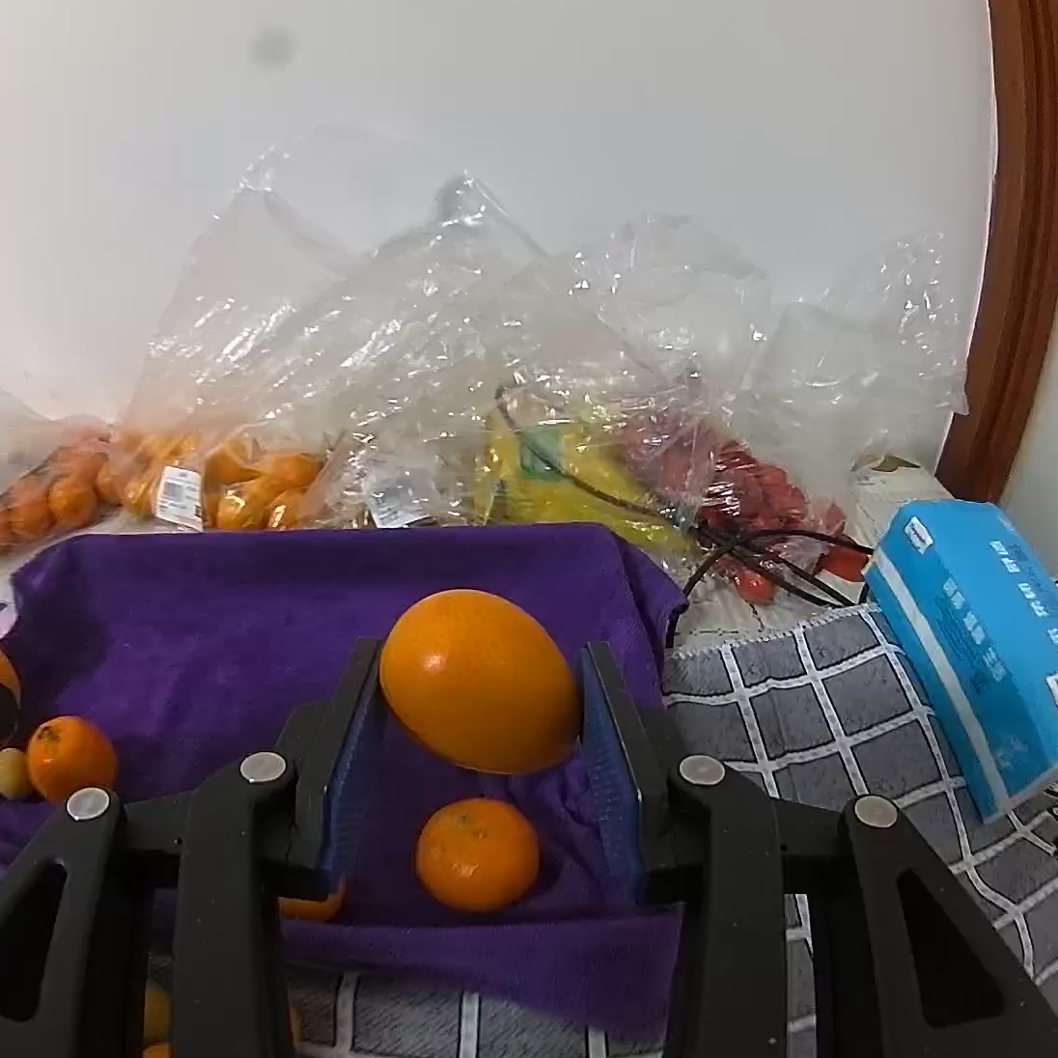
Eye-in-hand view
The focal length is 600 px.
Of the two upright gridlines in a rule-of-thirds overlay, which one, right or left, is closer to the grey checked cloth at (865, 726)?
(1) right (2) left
1
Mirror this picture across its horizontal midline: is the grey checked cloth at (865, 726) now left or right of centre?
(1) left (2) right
2
